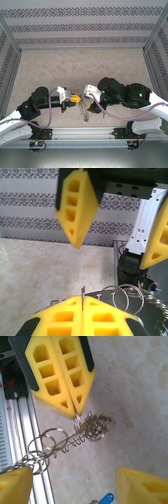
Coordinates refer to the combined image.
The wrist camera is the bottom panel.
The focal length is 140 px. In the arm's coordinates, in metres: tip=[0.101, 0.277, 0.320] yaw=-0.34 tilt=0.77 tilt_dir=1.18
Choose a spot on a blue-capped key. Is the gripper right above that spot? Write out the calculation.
Blue-capped key: pixel (106, 498)
Spot straight below the gripper: (67, 469)
Offset right in the image ≈ 0.106 m
Offset up in the image ≈ -0.077 m
Image right, in the arm's axes = (cos(yaw), sin(yaw)) = (cos(-0.34), sin(-0.34)) = (0.943, -0.333)
Image up, in the arm's axes = (-sin(yaw), cos(yaw)) = (0.333, 0.943)
Move = offset right × image right + offset up × image up = 0.106 × (0.943, -0.333) + (-0.077) × (0.333, 0.943) = (0.074, -0.108) m
New position = tip + move = (0.101, 0.277) + (0.074, -0.108) = (0.175, 0.169) m
Distance to move = √(0.074² + (-0.108)²) = 0.131 m
Lined up (within 0.02 m)? 0.131 ≥ 0.02, so no
